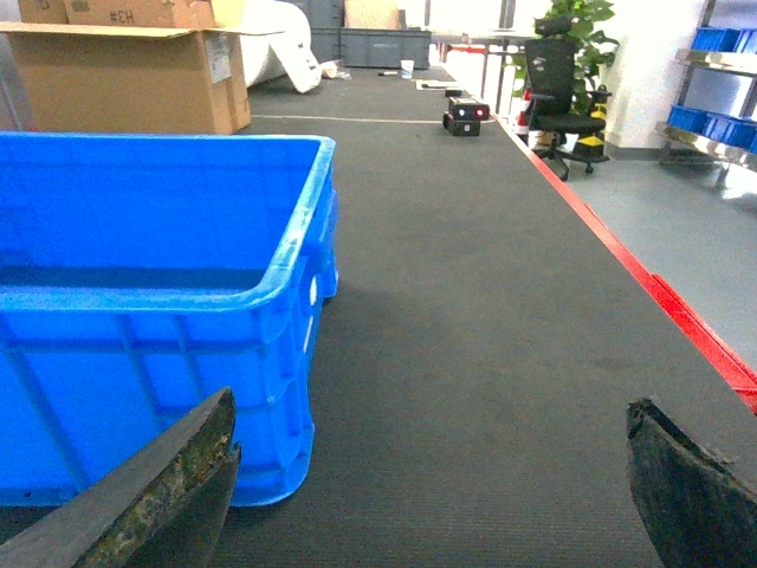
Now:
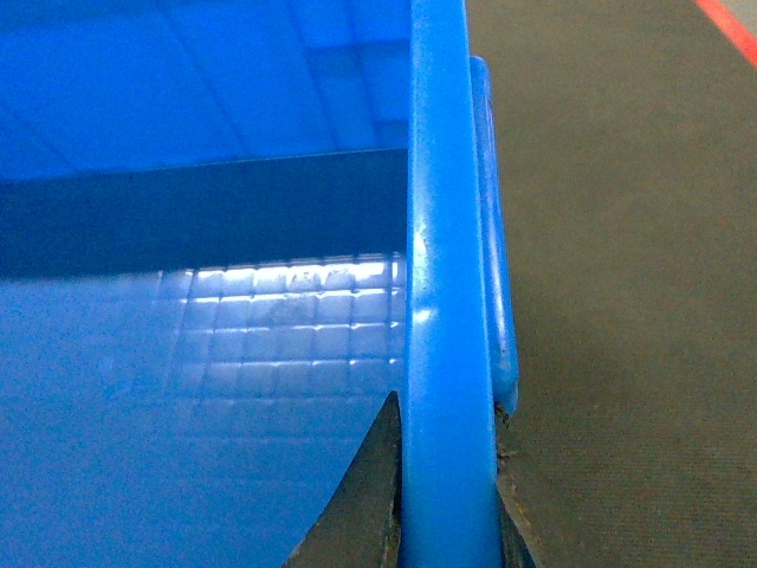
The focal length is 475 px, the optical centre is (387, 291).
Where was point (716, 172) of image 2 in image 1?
[531, 246]
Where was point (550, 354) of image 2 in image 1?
[409, 322]
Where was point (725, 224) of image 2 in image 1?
[531, 269]
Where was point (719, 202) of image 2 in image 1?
[530, 260]
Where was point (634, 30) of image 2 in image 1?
[495, 177]
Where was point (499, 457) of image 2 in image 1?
on the gripper
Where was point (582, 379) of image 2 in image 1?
[427, 333]
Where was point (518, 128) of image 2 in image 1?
[410, 220]
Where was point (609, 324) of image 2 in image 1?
[449, 310]
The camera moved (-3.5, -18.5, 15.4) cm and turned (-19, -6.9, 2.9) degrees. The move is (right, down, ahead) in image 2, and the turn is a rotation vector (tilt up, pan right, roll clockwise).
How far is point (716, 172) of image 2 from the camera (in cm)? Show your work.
Same point in image 1: (531, 246)
Lens distortion: small
With the camera's turn undone = (531, 246) rotated by (19, 6.9, -2.9) degrees = (607, 58)
Shift in y = 58 - 172 = -114 px
Pixels from centre = 58 - 291 = -233 px
Depth = (focal length * move down - pixels from centre * move ahead) / shift = (475 * (-18.5) - (-233) * 15.4) / (-114) = (-8787.5 - (-3588.2)) / (-114) = -5199.3 / (-114) = 45.6 cm
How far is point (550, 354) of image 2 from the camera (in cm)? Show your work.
Same point in image 1: (409, 322)
Lens distortion: small
With the camera's turn undone = (409, 322) rotated by (19, 6.9, -2.9) degrees = (467, 158)
Shift in y = 158 - 354 = -196 px
Pixels from centre = 158 - 291 = -133 px
Depth = (focal length * move down - pixels from centre * move ahead) / shift = (475 * (-18.5) - (-133) * 15.4) / (-196) = (-8787.5 - (-2048.2)) / (-196) = -6739.3 / (-196) = 34.4 cm
